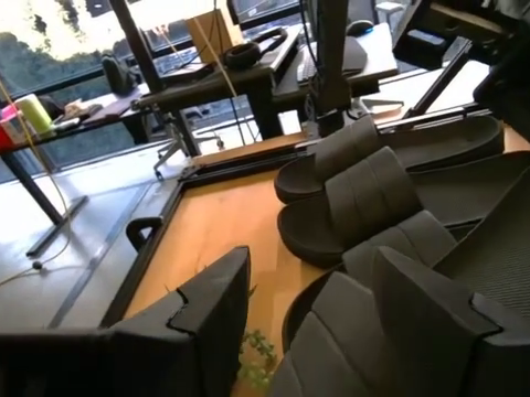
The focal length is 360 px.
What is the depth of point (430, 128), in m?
0.397
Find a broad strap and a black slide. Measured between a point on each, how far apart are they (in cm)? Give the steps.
Broad strap: at (353, 142), depth ≈ 35.4 cm
Black slide: at (456, 142), depth ≈ 37.2 cm
Gap across the image ≈ 11.2 cm
Depth gap = 37.2 - 35.4 = 1.8 cm
Total distance = √(gap across the image² + depth gap²) = √(11.2² + 1.8²) = 11.3 cm
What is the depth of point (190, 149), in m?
2.605
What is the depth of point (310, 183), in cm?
37.7
